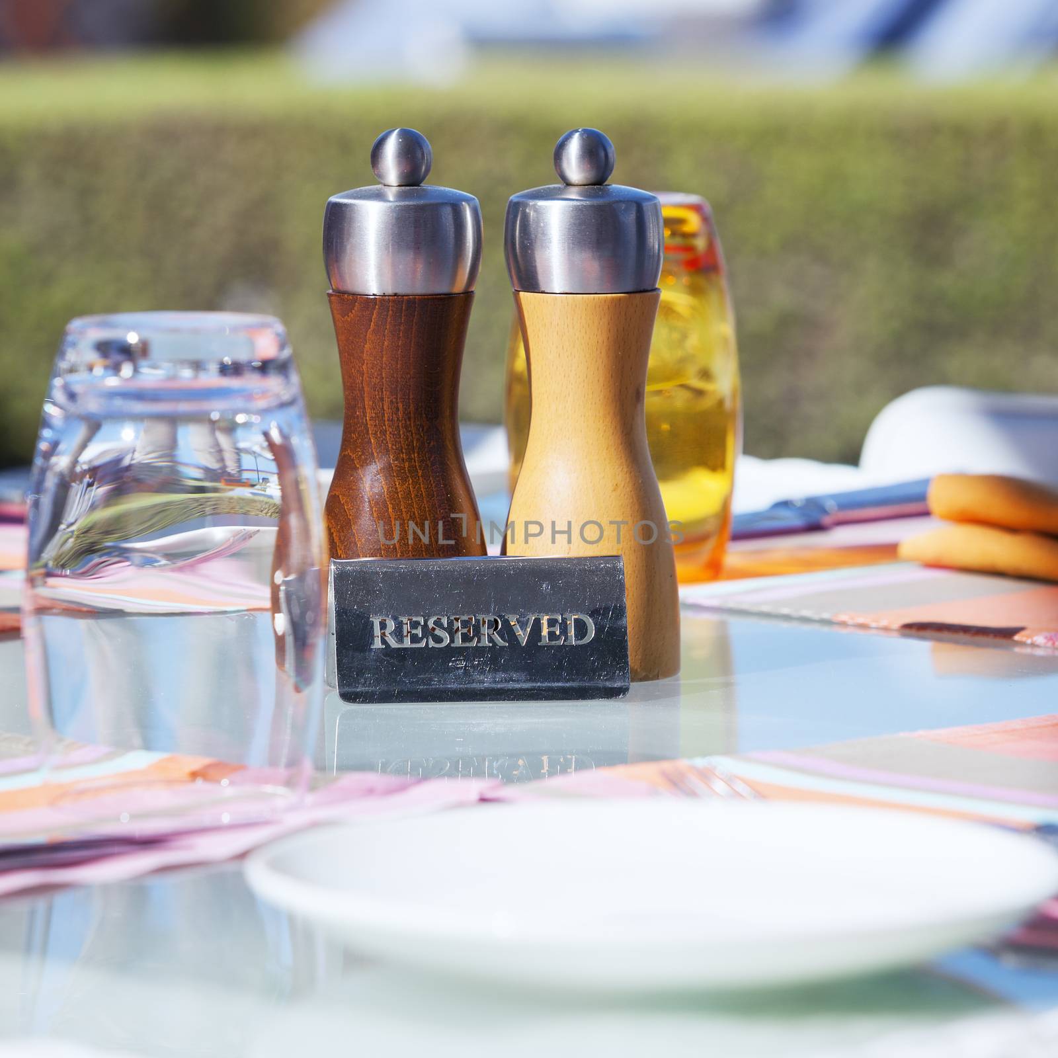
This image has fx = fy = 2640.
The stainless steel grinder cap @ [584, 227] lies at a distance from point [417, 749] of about seventeen centimetres.
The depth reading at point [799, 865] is sixty centimetres.
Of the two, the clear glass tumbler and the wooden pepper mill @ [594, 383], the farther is the wooden pepper mill.
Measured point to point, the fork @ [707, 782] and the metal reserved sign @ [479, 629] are eleven centimetres apart.
